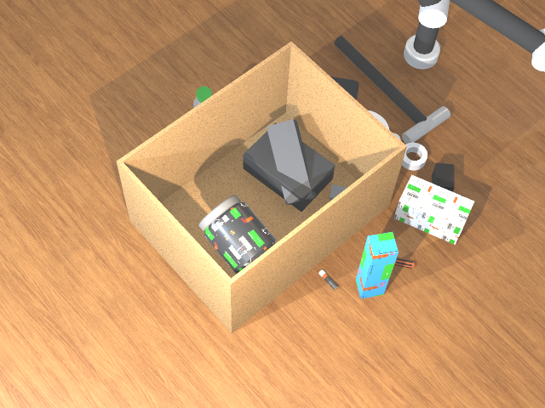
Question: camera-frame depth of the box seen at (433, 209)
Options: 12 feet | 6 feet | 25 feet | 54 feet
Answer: 6 feet

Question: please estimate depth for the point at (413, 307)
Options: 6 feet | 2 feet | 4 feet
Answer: 6 feet

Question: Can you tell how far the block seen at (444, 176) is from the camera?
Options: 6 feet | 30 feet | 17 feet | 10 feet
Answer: 6 feet

